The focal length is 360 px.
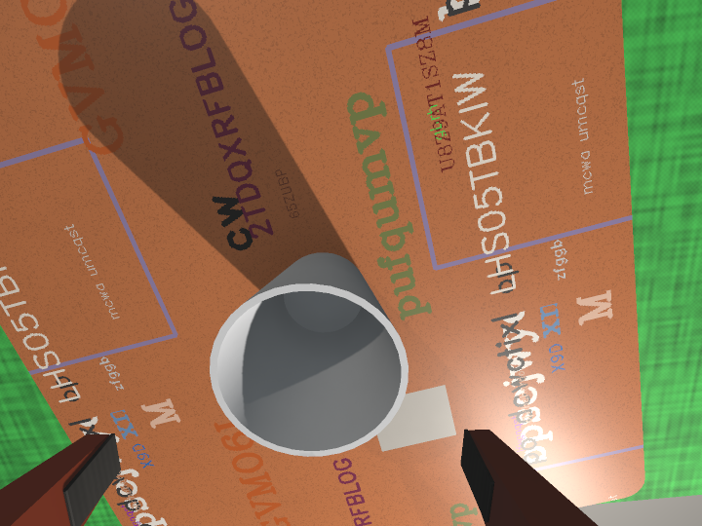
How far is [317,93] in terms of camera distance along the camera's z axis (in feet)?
0.664

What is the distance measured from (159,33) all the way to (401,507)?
0.363 metres

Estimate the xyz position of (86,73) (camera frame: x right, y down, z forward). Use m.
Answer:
(-0.146, -0.104, 0.199)

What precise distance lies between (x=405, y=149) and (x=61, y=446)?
326mm

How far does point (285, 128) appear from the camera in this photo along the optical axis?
0.208 m

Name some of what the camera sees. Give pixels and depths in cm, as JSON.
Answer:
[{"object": "cup", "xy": [310, 361], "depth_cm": 21.2}]

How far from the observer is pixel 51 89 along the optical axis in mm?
201

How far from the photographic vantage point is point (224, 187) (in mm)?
217

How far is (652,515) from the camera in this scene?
5.022 feet

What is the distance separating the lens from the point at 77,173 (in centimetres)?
21.4

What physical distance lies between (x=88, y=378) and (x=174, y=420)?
65 mm

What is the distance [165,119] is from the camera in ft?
0.675

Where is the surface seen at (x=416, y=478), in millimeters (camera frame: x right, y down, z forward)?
(51, 168, 281)

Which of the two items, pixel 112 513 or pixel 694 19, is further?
pixel 112 513

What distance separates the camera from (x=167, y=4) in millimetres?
190

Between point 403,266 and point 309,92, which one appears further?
point 403,266

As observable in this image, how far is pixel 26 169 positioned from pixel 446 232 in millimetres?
253

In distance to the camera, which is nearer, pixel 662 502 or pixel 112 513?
pixel 112 513
